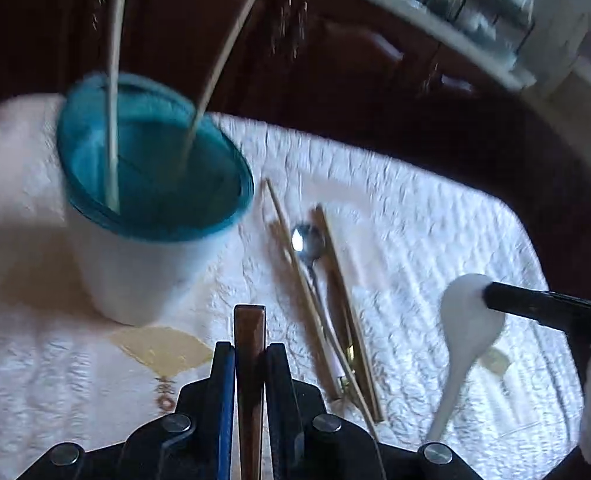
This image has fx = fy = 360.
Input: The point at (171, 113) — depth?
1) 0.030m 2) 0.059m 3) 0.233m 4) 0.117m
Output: 3)
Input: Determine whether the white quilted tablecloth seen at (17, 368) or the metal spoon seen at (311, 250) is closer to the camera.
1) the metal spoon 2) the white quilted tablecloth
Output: 2)
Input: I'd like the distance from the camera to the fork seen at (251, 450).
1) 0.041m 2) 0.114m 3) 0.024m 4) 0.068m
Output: 2)
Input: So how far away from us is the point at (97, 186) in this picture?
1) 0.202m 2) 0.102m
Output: 1)
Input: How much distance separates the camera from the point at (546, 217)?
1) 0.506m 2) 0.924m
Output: 2)
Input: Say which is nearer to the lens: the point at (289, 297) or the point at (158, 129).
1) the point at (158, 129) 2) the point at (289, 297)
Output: 1)
